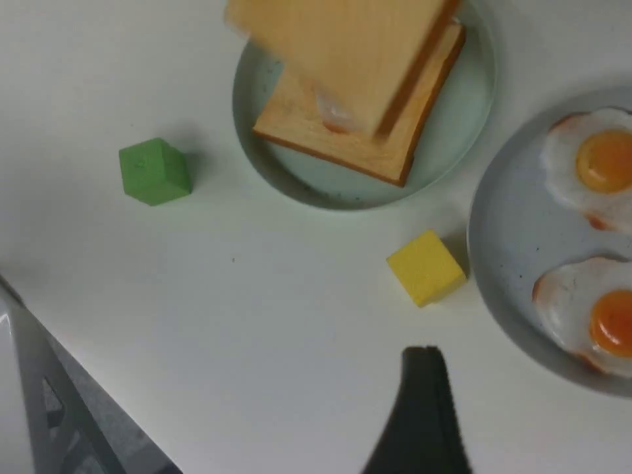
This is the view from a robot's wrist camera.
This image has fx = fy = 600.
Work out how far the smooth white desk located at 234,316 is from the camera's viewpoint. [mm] 429
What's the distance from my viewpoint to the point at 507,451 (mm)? 354
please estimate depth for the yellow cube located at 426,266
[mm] 357
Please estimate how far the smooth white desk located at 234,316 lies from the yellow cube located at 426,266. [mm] 149
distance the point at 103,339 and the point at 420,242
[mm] 255
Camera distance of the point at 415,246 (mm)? 362
